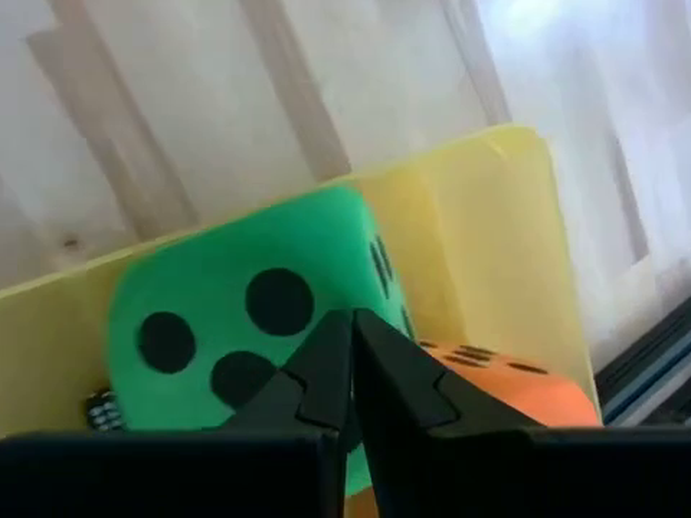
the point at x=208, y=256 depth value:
4.7 inches
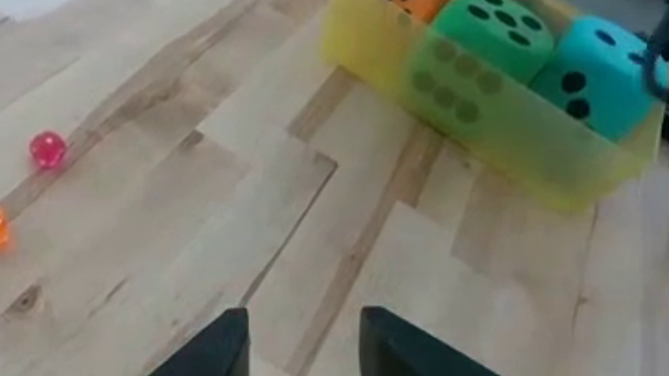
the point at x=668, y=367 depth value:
15.6 inches
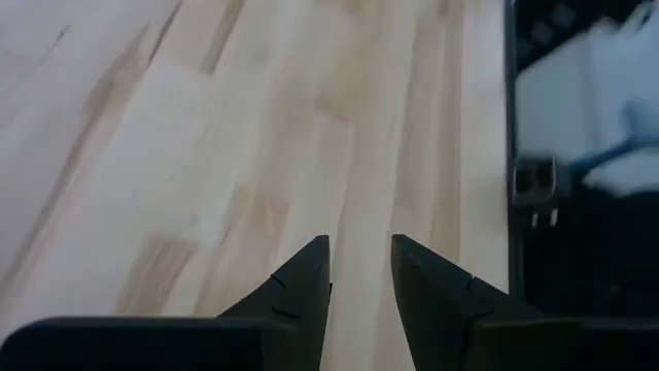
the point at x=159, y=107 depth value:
9.6 inches
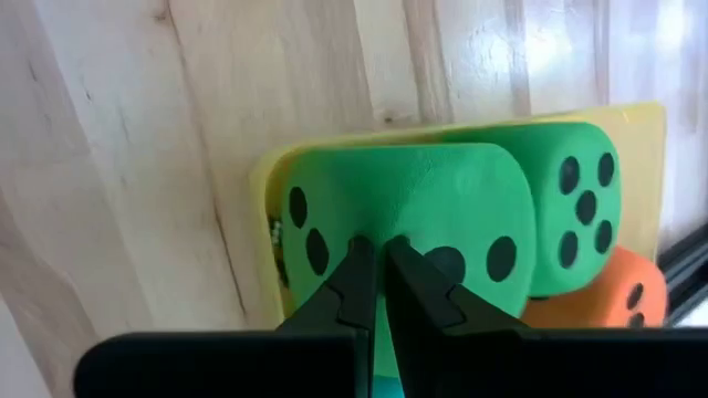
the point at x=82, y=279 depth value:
6.0 inches
